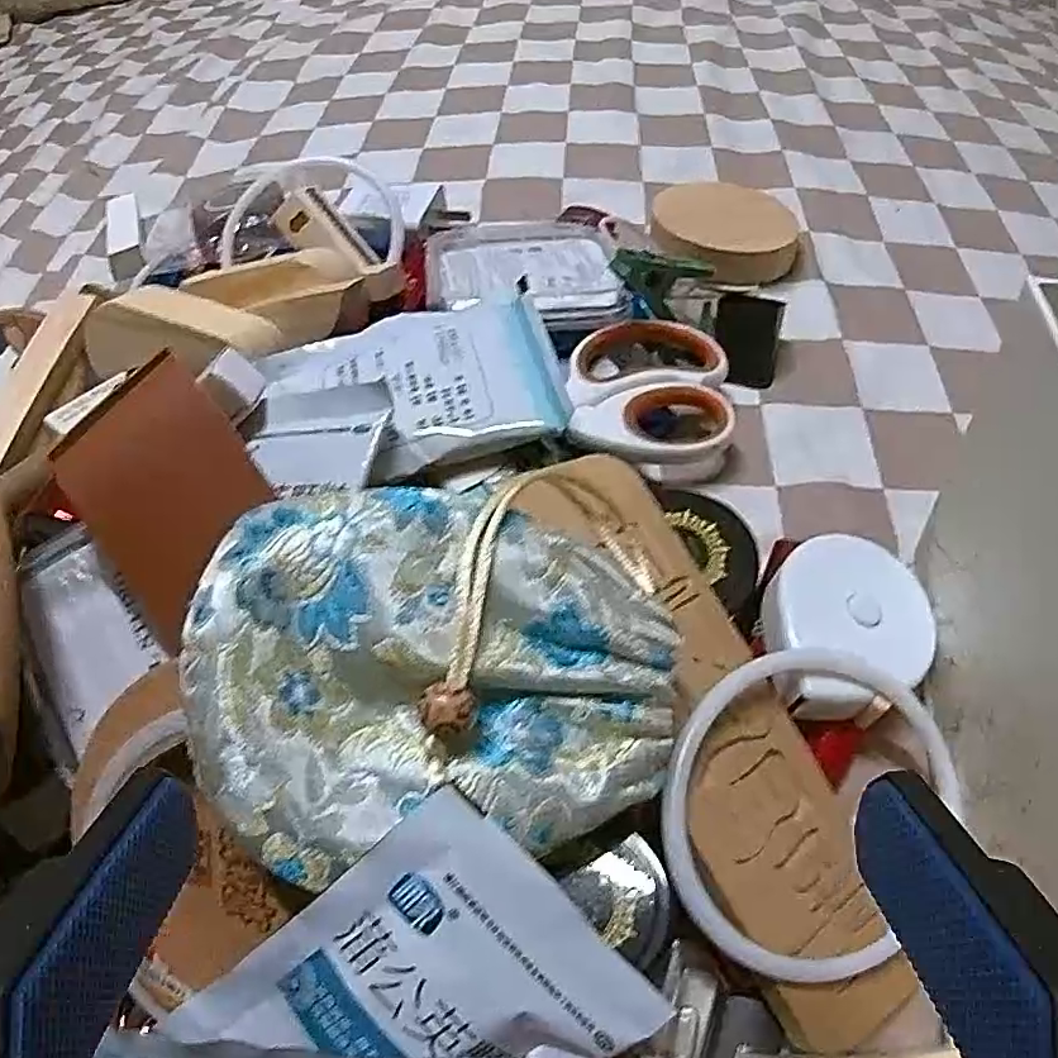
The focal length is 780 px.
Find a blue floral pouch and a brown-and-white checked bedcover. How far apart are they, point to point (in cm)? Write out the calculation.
Blue floral pouch: pixel (322, 620), depth ≈ 14.4 cm
Brown-and-white checked bedcover: pixel (962, 134), depth ≈ 36.6 cm
Gap across the image ≈ 39.5 cm
Depth gap = 36.6 − 14.4 = 22.2 cm
Straight-line distance = √(gap across the image² + depth gap²) = √(39.5² + 22.2²) = 45.3 cm
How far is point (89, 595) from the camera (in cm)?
17.8
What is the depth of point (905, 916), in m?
0.08
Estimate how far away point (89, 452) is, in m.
0.16
